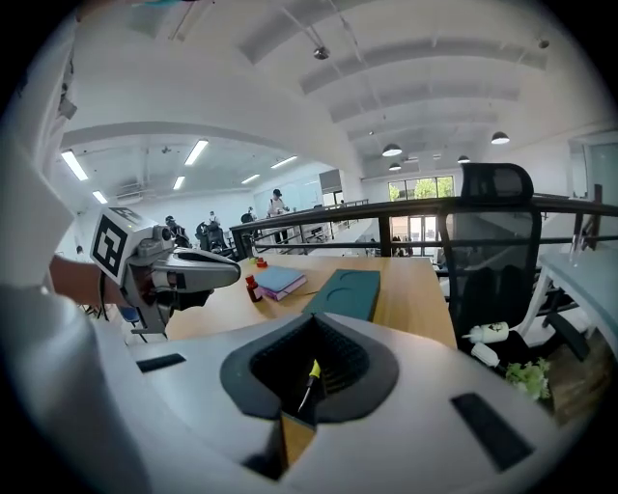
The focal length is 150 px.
**Question:** What distance separates point (x=359, y=122) from the camera?
1. 12.5 metres
2. 3.7 metres
3. 2.0 metres
4. 6.8 metres
**Answer:** 2

**Question:** What distance separates point (x=236, y=256) from the camera?
1. 2.5 metres
2. 3.8 metres
**Answer:** 1

**Question:** What distance separates point (x=283, y=135) from the camera?
1. 4.3 metres
2. 2.2 metres
3. 8.2 metres
**Answer:** 2

**Question:** What distance separates point (x=248, y=307) from the camera?
1. 0.8 metres
2. 0.5 metres
3. 0.2 metres
4. 0.3 metres
**Answer:** 2

**Question:** What distance separates point (x=421, y=275) from the camera?
1. 1.7 metres
2. 3.3 metres
3. 0.9 metres
4. 0.5 metres
**Answer:** 4

**Question:** What distance separates point (x=351, y=109) from the camera?
1. 5.6 metres
2. 9.7 metres
3. 3.3 metres
4. 16.7 metres
**Answer:** 3

